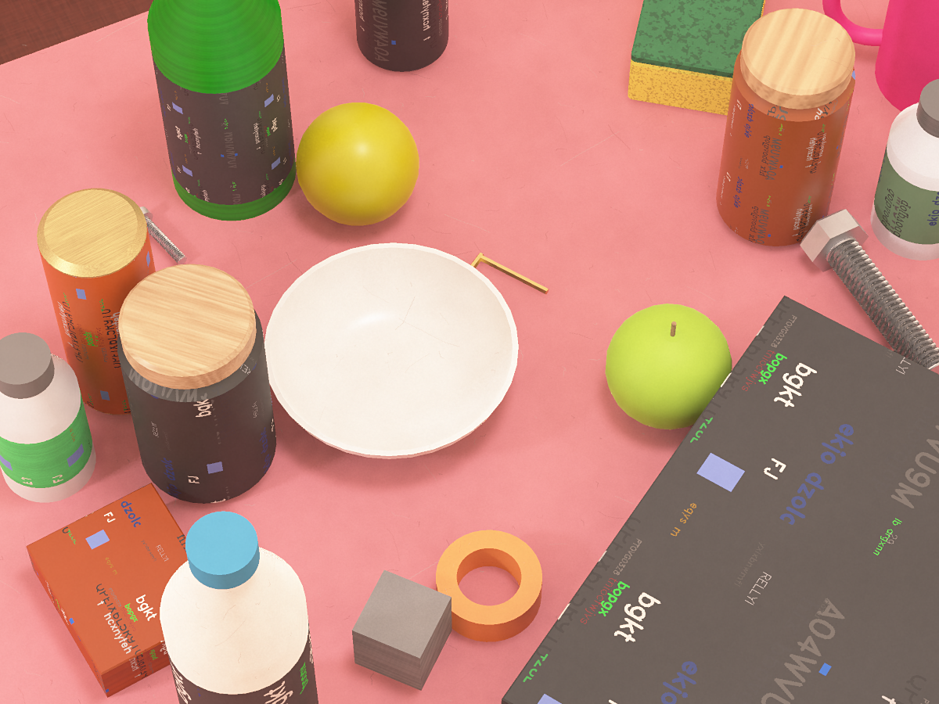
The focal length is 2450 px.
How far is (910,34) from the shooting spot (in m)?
1.340

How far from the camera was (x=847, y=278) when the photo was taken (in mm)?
1308

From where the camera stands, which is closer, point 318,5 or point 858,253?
point 858,253

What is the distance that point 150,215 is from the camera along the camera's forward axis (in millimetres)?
1342

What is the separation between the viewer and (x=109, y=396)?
4.133 feet

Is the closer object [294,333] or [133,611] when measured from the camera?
[133,611]

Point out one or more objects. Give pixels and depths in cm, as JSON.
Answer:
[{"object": "hex key", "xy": [508, 272], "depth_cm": 132.6}]

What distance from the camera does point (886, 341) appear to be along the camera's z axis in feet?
4.236

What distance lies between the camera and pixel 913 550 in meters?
1.176

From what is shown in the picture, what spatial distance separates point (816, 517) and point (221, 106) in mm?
369

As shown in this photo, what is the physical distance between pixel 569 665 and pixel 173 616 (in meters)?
0.199

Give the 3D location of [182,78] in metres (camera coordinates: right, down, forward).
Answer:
(-0.146, -0.140, 1.251)

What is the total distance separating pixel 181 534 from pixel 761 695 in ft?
0.971

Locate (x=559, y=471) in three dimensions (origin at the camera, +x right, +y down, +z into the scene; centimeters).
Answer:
(4.7, 6.1, 126.1)

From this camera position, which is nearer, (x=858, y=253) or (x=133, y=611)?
(x=133, y=611)

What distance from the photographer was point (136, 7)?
8.066ft

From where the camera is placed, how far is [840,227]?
1307 mm

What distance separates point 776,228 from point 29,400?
0.410 meters
